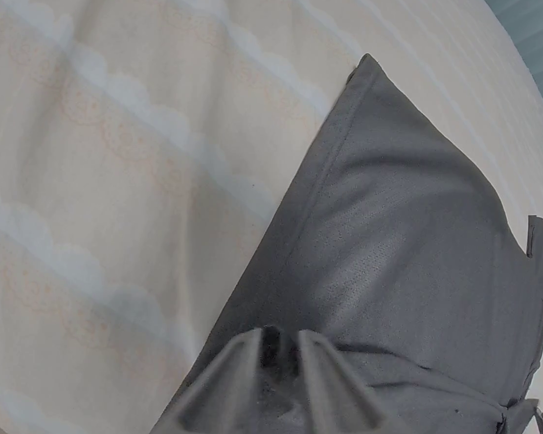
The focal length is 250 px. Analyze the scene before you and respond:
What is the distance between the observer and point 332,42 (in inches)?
6.56

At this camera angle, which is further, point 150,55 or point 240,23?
point 240,23

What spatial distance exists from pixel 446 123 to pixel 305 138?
0.598ft

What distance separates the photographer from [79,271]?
92 mm

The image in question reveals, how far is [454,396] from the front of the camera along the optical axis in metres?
0.17

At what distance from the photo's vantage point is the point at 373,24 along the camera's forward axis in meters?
0.19

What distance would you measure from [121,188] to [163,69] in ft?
0.22

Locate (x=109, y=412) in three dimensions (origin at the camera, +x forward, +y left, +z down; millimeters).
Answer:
(88, 75, 91)

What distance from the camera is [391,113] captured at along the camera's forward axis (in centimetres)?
16.7

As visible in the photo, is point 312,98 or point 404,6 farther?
point 404,6

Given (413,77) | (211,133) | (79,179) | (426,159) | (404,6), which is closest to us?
(79,179)

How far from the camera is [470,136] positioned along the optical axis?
0.787ft

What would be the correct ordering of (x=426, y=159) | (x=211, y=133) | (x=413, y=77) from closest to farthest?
(x=211, y=133), (x=426, y=159), (x=413, y=77)

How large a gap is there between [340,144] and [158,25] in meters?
0.13

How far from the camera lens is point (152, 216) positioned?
10.8 cm

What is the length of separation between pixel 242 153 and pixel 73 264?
0.314 ft

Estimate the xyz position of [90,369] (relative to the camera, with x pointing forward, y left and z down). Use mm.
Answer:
(88, 80, 68)

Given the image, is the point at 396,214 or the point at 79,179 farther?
the point at 396,214

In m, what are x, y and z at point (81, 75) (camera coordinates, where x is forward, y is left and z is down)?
(0.097, 0.095, -0.069)

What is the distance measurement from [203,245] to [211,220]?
0.041ft

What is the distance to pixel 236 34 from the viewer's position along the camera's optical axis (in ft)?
0.44

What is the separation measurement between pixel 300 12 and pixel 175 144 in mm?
145

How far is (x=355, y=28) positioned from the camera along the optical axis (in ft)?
0.59
